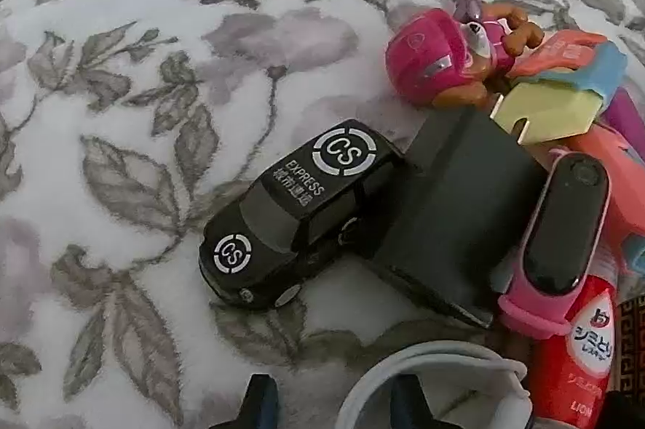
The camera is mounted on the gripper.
<question>To keep the black adapter from colliding with the black toy car, which sideways direction in the image should it not be moved, left or right?</question>
<answer>Left.</answer>
<question>Horizontally speaking, is the black adapter between the black toy car and the left edge of the image?</question>
<answer>No.</answer>
